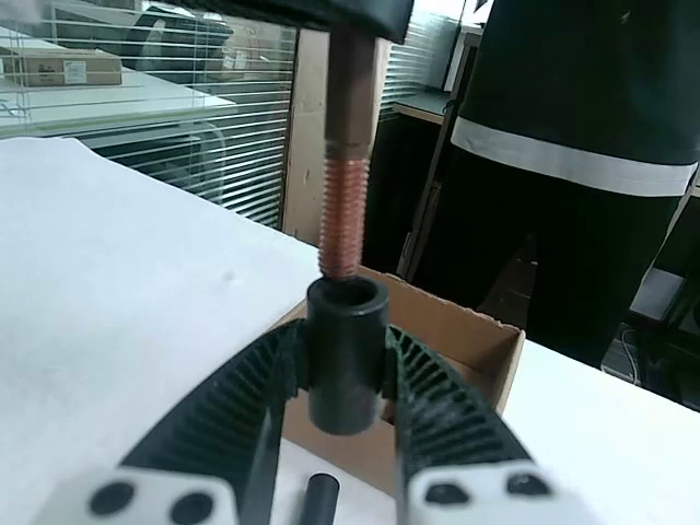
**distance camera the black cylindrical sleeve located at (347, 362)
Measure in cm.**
12.6cm

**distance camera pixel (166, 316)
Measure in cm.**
39.1cm

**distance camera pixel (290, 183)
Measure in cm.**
115.6cm

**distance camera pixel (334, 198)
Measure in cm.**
11.3cm

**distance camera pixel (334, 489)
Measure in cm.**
26.6cm

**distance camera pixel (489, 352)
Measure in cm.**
39.3cm

